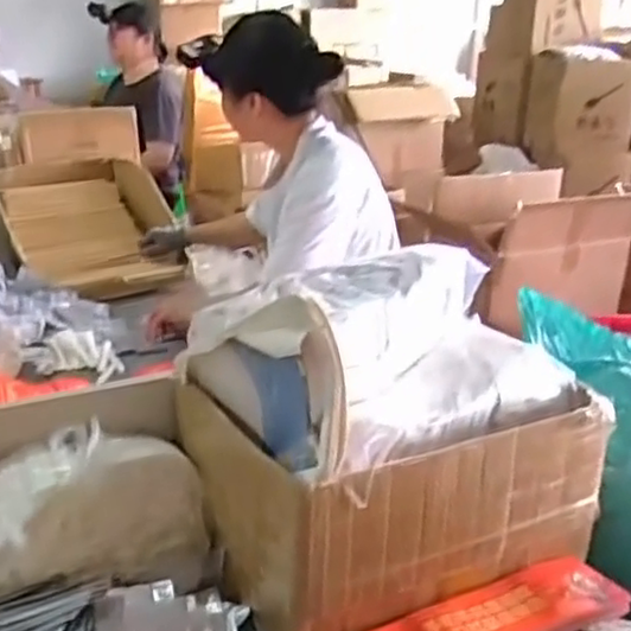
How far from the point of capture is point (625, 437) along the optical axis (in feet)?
3.388

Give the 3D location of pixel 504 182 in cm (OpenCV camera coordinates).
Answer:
(53.8, -37.9, 232.2)

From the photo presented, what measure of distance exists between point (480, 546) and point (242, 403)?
0.291m

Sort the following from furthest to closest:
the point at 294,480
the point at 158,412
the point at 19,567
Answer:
1. the point at 158,412
2. the point at 19,567
3. the point at 294,480

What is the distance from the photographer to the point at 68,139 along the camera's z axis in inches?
85.71

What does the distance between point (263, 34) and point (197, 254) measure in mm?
863

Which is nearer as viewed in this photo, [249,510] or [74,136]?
[249,510]

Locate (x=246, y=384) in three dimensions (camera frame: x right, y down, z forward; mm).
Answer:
(-72, 72, 816)

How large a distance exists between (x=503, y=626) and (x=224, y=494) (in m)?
0.314

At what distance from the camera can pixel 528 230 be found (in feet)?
6.662

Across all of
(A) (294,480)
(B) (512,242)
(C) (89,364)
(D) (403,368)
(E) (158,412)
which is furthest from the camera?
(B) (512,242)

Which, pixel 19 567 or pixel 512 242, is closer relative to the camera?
pixel 19 567

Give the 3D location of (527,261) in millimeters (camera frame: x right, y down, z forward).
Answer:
(542, -137, 2080)

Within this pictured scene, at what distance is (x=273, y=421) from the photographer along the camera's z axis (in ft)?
2.604

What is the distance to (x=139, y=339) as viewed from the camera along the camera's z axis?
1567 mm

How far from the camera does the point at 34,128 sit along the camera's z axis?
2.167 metres

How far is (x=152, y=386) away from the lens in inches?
40.10

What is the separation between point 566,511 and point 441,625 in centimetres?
20.0

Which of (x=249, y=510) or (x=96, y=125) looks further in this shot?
(x=96, y=125)

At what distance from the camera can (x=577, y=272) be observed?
7.287 ft

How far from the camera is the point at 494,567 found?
85.7cm

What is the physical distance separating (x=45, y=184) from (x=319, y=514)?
68.04 inches

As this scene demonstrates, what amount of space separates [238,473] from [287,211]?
797 mm
